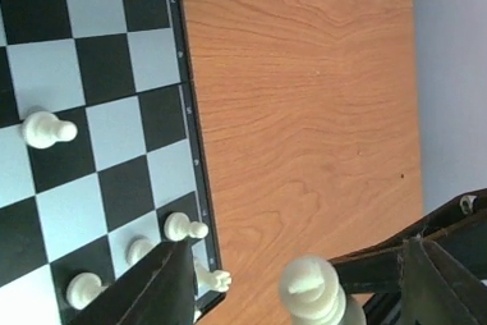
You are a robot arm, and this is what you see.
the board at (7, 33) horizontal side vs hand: left
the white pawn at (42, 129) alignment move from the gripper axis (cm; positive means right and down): [-10.7, 3.1]
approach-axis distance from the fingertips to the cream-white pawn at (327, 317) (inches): 0.4
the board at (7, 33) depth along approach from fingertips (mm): 123
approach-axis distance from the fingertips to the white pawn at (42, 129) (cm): 10.9
